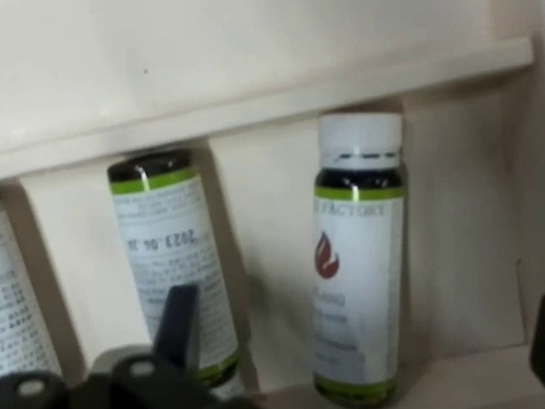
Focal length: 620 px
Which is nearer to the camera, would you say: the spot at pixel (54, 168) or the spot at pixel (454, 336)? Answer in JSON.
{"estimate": "spot at pixel (54, 168)"}

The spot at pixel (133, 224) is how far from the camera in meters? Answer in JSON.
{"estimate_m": 0.164}

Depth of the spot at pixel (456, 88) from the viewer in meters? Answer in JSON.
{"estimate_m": 0.177}

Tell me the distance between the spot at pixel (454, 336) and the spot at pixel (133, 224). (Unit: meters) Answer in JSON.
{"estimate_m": 0.102}

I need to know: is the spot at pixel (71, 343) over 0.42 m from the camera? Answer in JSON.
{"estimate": false}

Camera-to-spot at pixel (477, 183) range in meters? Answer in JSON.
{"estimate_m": 0.184}

